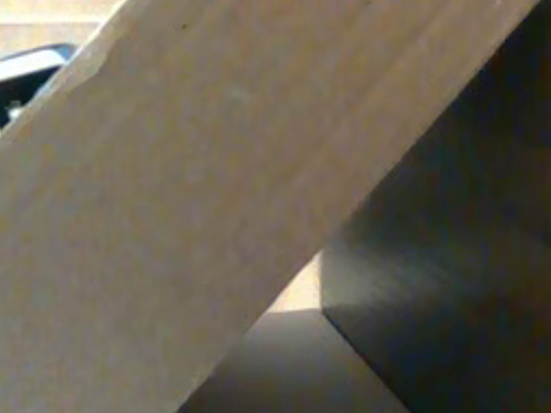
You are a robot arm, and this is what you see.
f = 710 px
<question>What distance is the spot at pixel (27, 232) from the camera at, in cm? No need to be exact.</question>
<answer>approx. 9 cm</answer>
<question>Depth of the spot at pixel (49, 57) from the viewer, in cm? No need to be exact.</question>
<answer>approx. 35 cm</answer>
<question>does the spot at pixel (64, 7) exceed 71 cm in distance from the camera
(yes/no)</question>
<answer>yes</answer>
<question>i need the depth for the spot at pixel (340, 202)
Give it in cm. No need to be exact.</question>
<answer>approx. 10 cm</answer>
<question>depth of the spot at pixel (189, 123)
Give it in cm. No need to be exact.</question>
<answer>approx. 9 cm</answer>
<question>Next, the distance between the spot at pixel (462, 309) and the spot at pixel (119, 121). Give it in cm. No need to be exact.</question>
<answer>approx. 9 cm</answer>
